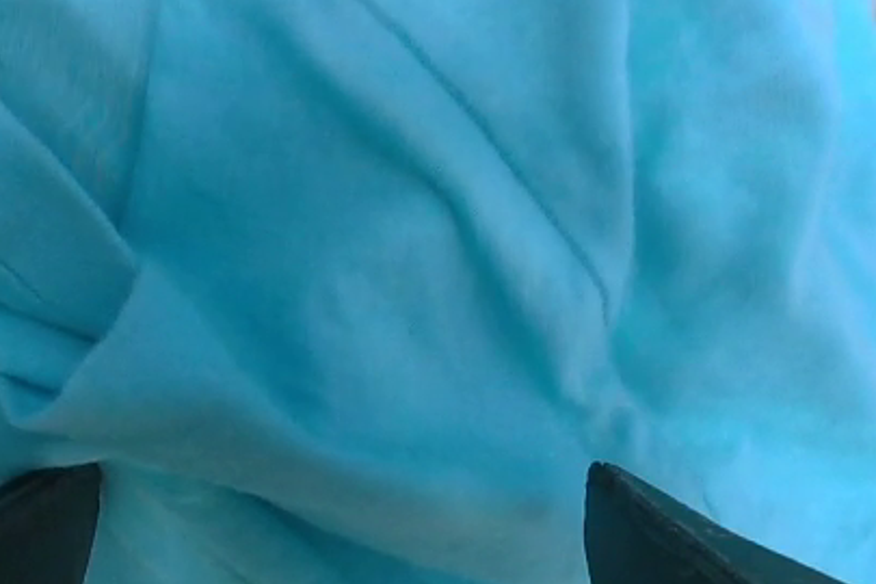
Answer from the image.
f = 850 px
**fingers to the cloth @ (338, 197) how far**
4.8cm

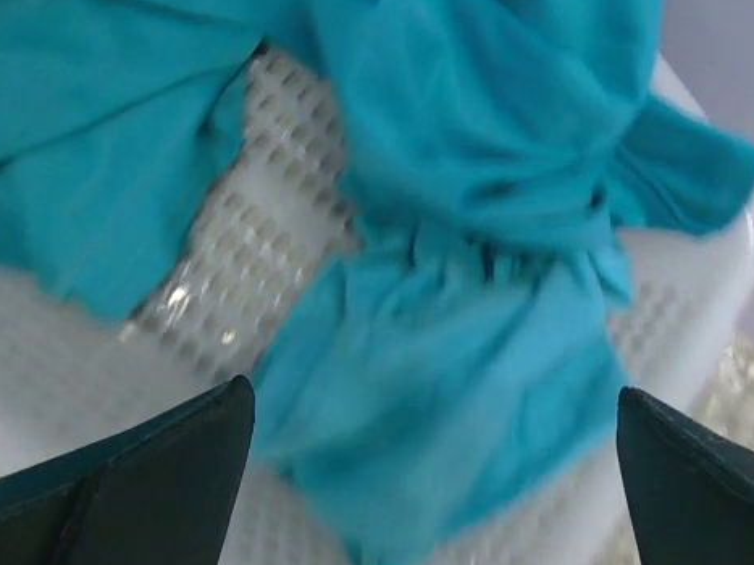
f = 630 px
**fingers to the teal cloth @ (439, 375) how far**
8.5cm

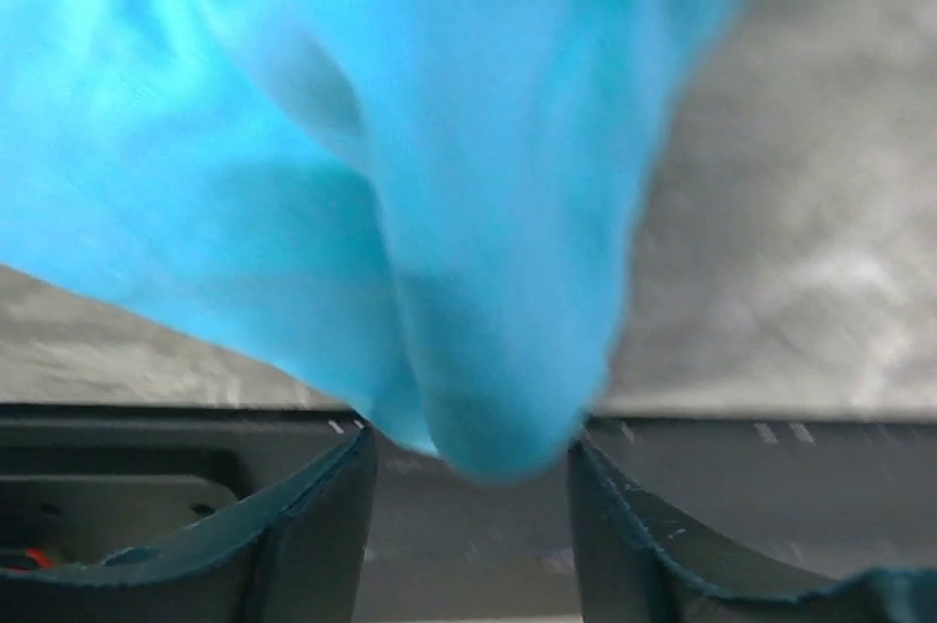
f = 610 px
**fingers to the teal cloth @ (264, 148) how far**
8.0cm

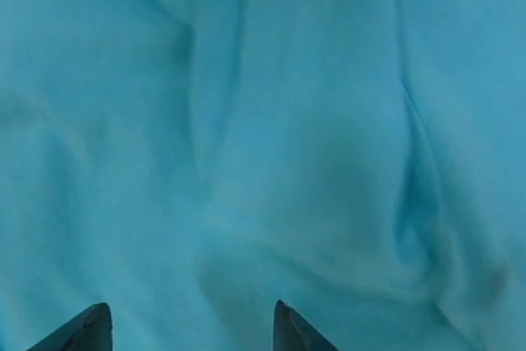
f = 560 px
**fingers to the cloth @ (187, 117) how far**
6.8cm

